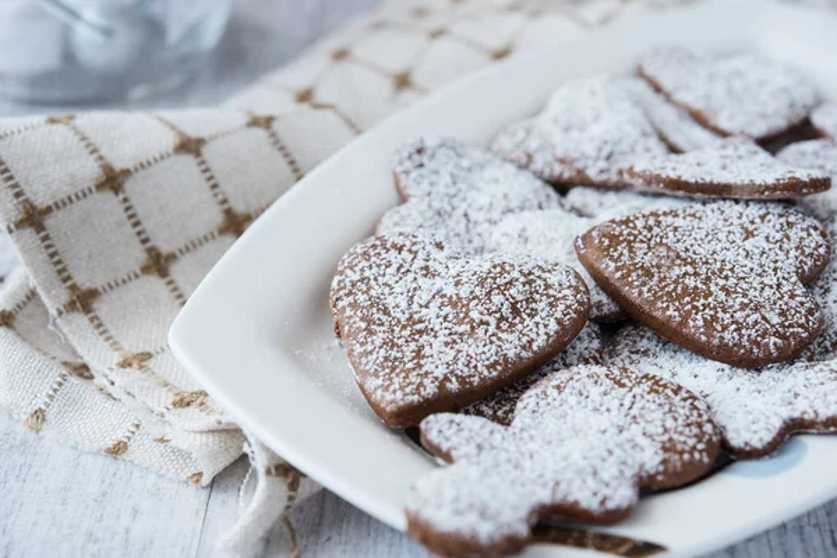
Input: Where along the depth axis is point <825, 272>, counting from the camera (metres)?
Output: 0.368 m
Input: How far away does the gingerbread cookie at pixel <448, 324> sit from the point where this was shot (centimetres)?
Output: 33.6 cm
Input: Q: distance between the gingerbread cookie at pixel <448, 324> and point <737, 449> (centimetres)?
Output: 7.2 cm
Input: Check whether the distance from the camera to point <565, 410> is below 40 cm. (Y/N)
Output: Y
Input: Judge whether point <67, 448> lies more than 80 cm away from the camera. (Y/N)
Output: N
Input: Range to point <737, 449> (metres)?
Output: 0.315 m
